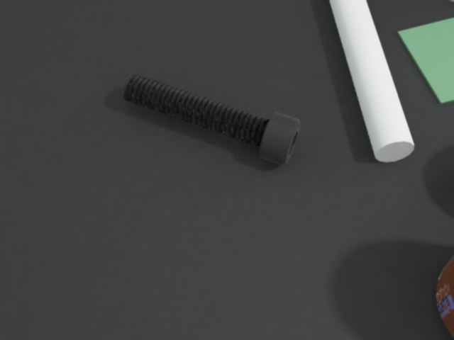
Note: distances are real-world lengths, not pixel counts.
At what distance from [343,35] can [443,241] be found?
0.526 ft

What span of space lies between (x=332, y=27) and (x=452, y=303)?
228mm

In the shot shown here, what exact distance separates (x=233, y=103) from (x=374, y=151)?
0.337 feet

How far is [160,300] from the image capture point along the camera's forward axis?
0.36 m

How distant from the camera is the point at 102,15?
1.559 ft

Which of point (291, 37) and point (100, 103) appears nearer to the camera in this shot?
point (100, 103)

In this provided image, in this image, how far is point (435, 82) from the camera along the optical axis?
0.44 metres

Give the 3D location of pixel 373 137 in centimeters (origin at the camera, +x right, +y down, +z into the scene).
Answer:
(9.4, -2.1, 40.0)

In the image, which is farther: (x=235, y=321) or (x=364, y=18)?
(x=364, y=18)

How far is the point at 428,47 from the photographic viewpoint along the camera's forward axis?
45.6 centimetres

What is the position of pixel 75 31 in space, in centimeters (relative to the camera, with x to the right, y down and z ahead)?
(-11.3, -10.4, 46.7)

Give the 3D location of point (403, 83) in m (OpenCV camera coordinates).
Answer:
(0.125, -0.062, 0.442)

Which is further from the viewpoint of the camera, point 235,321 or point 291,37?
point 291,37

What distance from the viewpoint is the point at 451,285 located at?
0.33 metres

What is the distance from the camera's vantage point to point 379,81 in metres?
0.41

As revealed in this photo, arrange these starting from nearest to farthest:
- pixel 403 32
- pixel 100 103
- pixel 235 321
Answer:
pixel 235 321 < pixel 100 103 < pixel 403 32

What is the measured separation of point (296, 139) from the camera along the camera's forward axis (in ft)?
1.34

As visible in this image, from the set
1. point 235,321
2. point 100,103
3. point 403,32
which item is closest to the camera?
point 235,321

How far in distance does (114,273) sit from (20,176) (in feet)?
0.31

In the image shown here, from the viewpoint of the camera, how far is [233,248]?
14.90 inches

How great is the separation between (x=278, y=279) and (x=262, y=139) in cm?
8.6

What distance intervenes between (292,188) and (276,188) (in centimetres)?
1.0

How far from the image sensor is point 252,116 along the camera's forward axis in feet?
1.31
